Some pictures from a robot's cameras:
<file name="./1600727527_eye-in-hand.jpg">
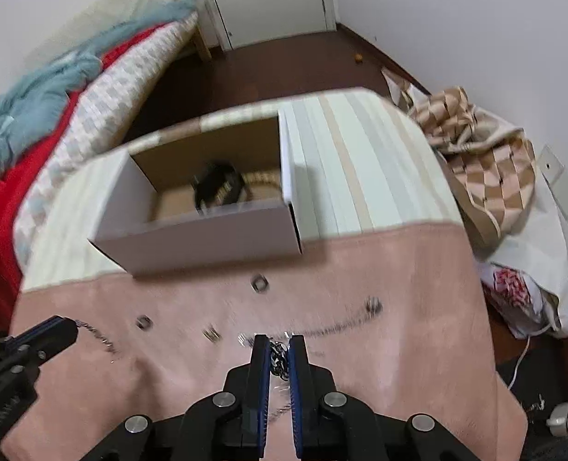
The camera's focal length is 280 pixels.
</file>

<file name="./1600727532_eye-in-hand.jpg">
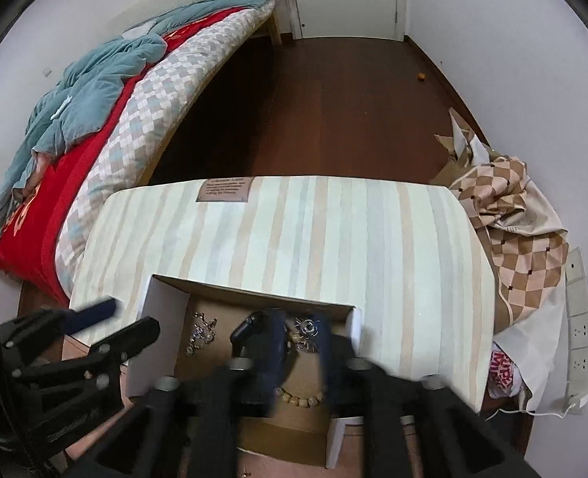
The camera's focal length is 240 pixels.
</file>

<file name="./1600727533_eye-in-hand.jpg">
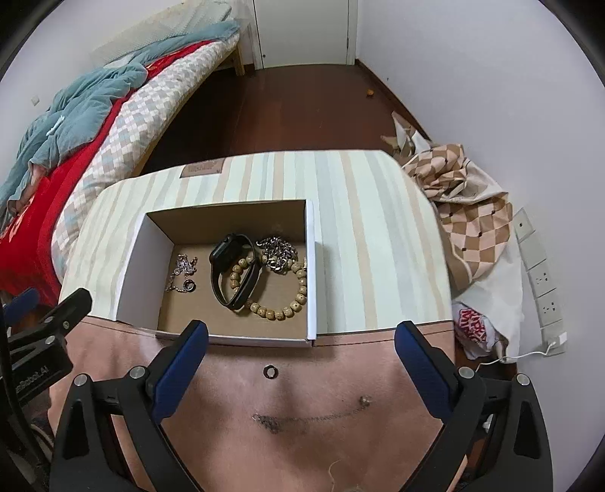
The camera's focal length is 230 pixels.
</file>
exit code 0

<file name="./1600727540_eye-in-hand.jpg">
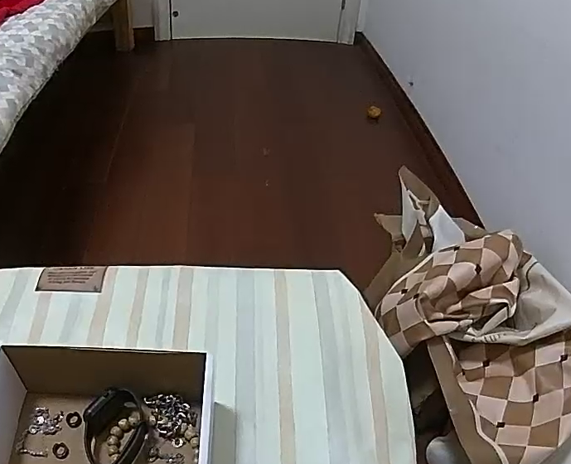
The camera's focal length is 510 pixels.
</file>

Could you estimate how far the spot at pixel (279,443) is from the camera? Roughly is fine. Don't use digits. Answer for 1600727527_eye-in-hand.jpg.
One hundred fifty-seven millimetres
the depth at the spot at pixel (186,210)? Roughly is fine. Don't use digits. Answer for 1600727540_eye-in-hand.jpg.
One thousand three hundred four millimetres
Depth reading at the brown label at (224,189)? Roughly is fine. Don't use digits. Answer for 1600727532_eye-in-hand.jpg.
Three hundred one millimetres
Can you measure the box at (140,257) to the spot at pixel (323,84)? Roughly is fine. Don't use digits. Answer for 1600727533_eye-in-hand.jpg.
One thousand seven hundred thirty millimetres
